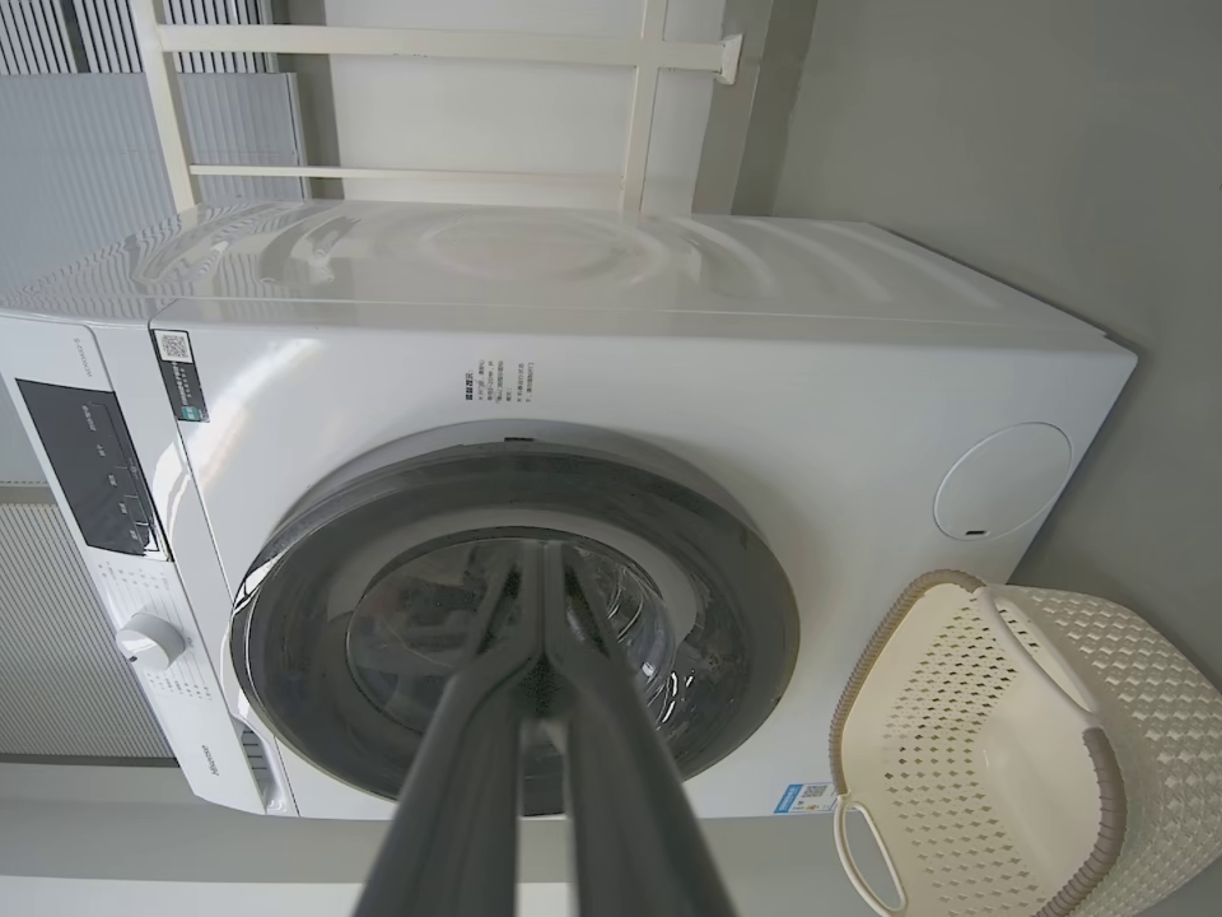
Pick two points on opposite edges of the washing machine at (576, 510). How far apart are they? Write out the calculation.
Real size ≈ 77.4 cm
Endpoints: (63, 510), (1049, 510)
Size in the image = 1049 − 63 = 986 px
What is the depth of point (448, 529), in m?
0.440
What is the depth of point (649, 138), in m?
1.035
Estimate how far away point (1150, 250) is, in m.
0.419
